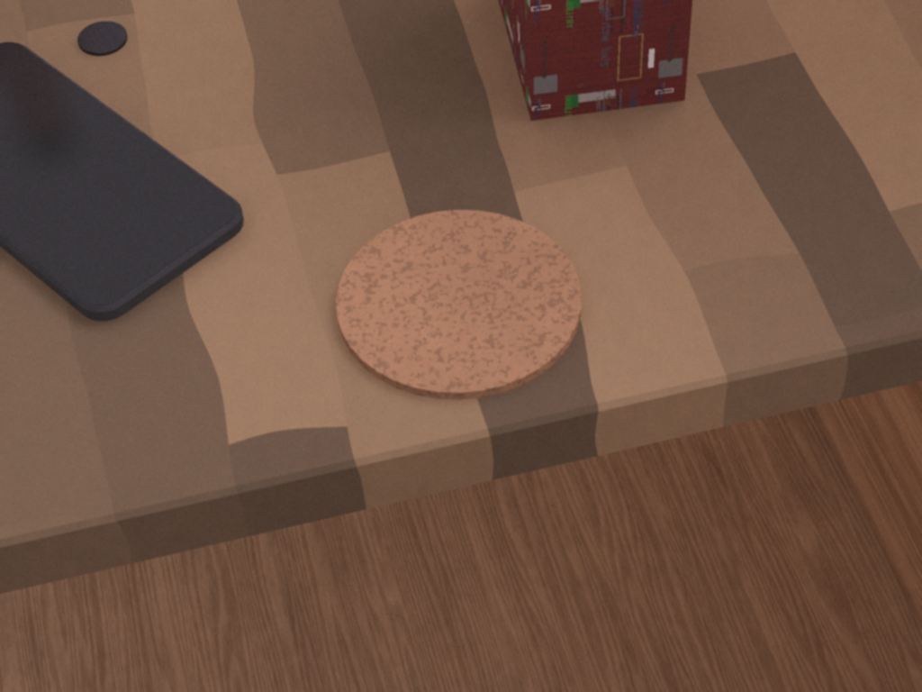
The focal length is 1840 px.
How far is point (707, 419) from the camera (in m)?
0.669
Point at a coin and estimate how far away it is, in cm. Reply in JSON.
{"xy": [102, 38], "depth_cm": 78.5}
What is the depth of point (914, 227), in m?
0.699
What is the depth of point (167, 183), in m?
0.717
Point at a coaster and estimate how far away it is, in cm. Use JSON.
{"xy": [458, 305], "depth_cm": 67.6}
